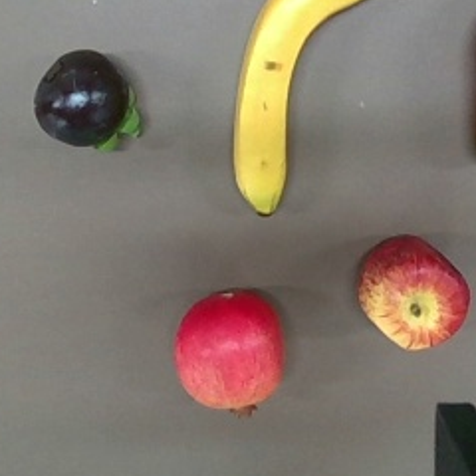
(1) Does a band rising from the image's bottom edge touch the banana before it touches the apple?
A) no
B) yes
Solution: A
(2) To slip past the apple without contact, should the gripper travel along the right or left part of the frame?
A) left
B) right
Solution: A
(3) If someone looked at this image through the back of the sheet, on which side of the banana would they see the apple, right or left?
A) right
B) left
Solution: B
